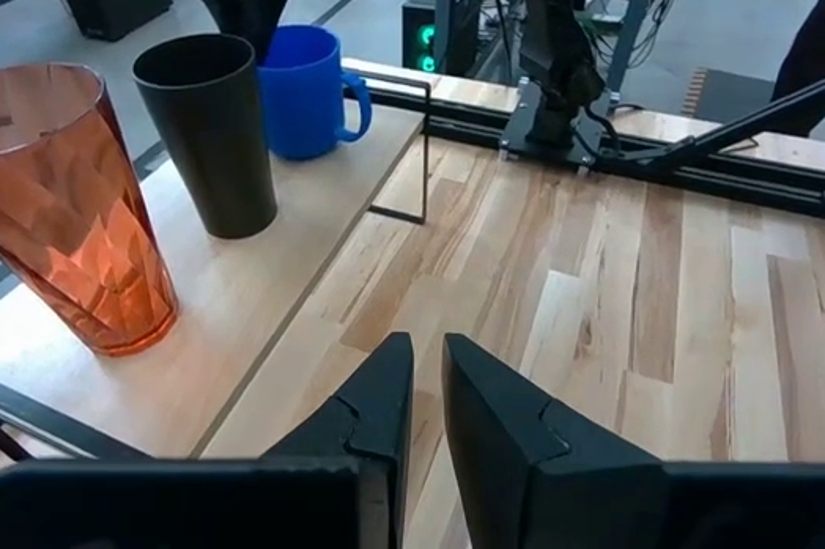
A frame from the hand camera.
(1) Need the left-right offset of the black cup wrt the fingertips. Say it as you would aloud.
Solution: left: eleven centimetres
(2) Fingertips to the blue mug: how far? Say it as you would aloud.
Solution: thirty-four centimetres
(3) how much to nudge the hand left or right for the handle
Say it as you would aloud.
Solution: left: four centimetres
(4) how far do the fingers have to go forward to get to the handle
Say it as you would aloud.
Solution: thirty-six centimetres
